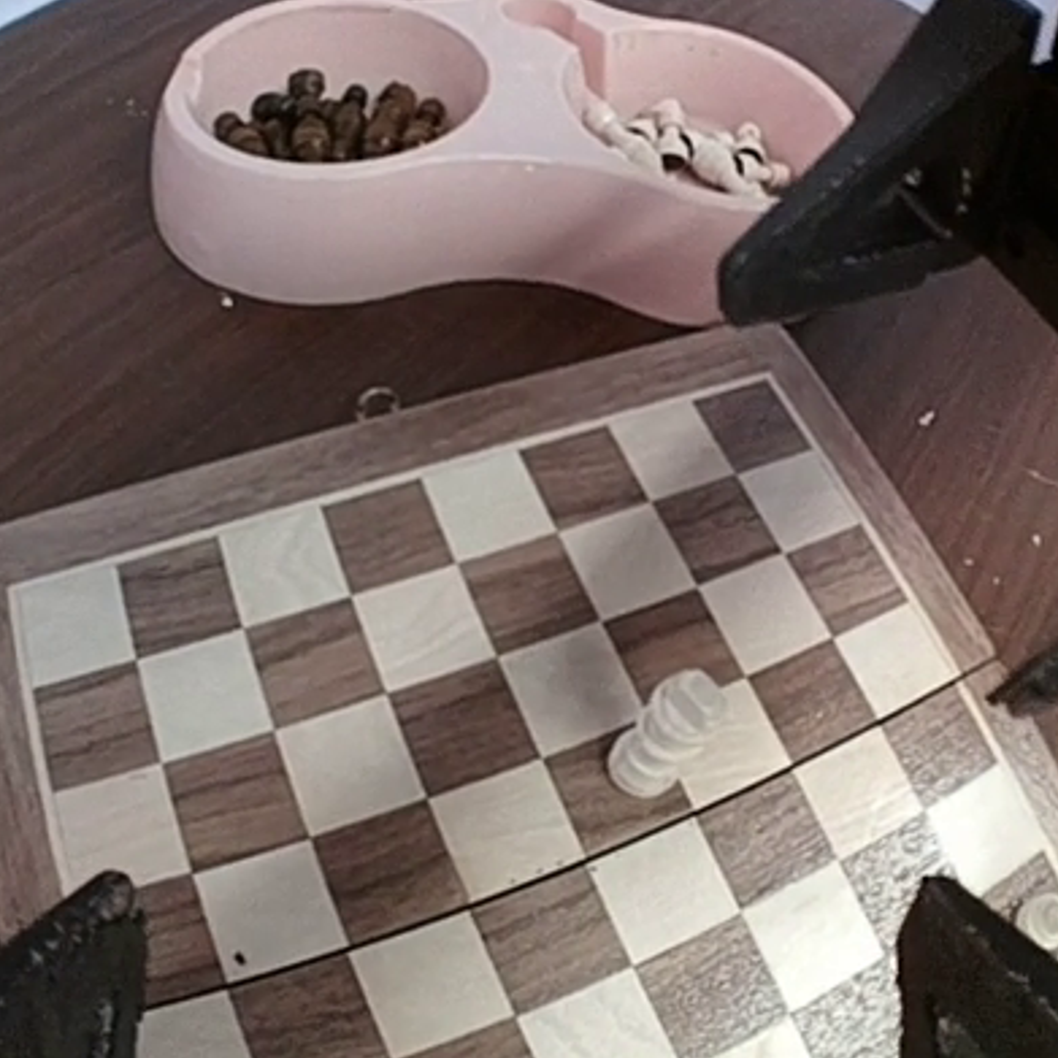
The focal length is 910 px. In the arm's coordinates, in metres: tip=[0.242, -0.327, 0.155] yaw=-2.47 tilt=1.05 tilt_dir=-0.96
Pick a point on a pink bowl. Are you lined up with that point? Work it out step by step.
Pink bowl: pixel (520, 196)
Going straight down, the gripper lands at: (475, 990)
Error right in the image ≈ 0.008 m
Error up in the image ≈ 0.256 m
Image right, in the arm's axes = (cos(yaw), sin(yaw)) = (cos(-2.47), sin(-2.47)) = (-0.783, -0.622)
Image up, in the arm's axes = (-sin(yaw), cos(yaw)) = (0.622, -0.783)
Move = error right × image right + error up × image up = 0.008 × (-0.783, -0.622) + 0.256 × (0.622, -0.783) = (0.153, -0.205) m
Target = tip + move = (0.242, -0.327) + (0.153, -0.205) = (0.395, -0.532) m
Length of the move = √(0.153² + (-0.205)²) = 0.256 m
Lined up (within 0.02 m)? 0.256 ≥ 0.02, so no
